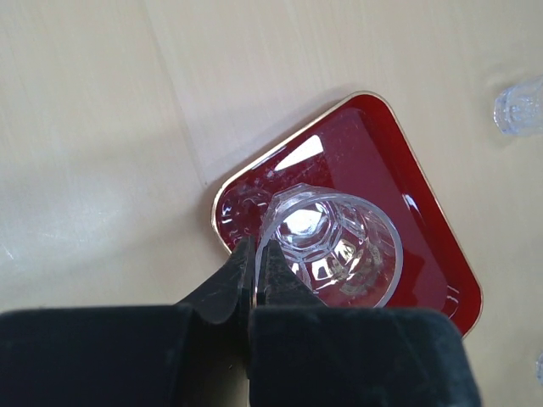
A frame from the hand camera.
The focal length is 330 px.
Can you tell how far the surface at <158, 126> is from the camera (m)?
about 0.211 m
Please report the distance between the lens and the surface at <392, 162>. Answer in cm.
about 27.5 cm
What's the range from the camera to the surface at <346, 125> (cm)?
about 25.9 cm
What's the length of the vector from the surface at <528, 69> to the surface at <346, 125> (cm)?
about 23.2 cm
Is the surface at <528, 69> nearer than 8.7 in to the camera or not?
no
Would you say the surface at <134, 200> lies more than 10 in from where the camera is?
no
